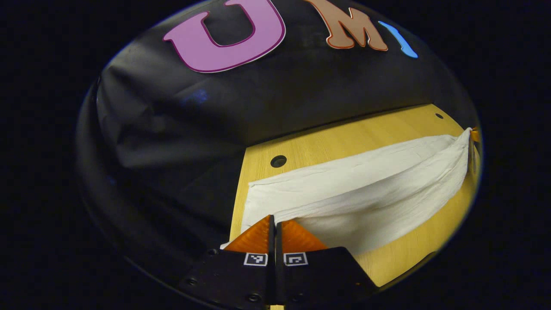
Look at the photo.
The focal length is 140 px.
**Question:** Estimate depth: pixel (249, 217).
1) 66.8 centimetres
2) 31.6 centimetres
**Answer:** 2

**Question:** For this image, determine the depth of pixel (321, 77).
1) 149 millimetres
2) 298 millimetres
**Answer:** 2

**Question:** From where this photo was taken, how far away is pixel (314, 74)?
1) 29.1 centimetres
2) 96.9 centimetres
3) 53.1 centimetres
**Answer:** 1

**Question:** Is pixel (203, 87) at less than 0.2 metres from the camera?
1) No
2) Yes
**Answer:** 1

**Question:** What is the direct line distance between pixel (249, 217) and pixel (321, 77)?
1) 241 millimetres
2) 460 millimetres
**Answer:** 2

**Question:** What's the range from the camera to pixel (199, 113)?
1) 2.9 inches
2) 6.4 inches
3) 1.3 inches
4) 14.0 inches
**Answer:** 4

